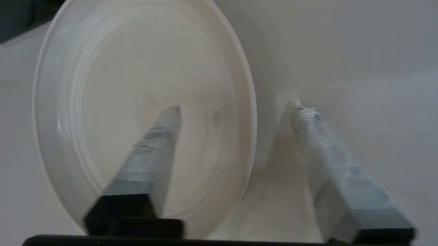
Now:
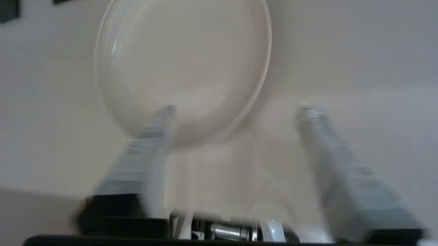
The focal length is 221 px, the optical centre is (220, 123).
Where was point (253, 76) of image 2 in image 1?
[240, 148]
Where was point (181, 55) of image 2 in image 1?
[142, 114]
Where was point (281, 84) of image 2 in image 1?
[281, 163]
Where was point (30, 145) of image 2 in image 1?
out of view
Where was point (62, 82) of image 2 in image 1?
[16, 140]
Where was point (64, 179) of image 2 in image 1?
out of view
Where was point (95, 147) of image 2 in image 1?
[59, 222]
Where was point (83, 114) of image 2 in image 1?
[42, 180]
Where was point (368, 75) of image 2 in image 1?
[427, 159]
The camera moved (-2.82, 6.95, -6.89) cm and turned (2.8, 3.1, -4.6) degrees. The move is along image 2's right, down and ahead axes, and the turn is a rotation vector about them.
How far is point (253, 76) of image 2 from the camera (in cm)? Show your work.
Same point in image 1: (240, 148)
Lens distortion: small
With the camera's turn undone = (240, 148) rotated by (-2.8, -3.1, 4.6) degrees = (226, 160)
Shift in y = 160 − 76 = 84 px
Pixels from centre = 160 − 123 = 37 px
Depth = (focal length × move down − pixels from centre × move ahead) / shift = (221 × 6.95 − 37 × (-6.89)) / 84 = (1535.95 − (-254.93)) / 84 = 1790.88 / 84 = 21.3 cm
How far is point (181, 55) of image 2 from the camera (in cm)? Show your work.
Same point in image 1: (142, 114)
Lens distortion: small
With the camera's turn undone = (142, 114) rotated by (-2.8, -3.1, 4.6) degrees = (129, 118)
Shift in y = 118 − 55 = 63 px
Pixels from centre = 118 − 123 = -5 px
Depth = (focal length × move down − pixels from centre × move ahead) / shift = (221 × 6.95 − (-5) × (-6.89)) / 63 = (1535.95 − 34.45) / 63 = 1501.5 / 63 = 23.8 cm
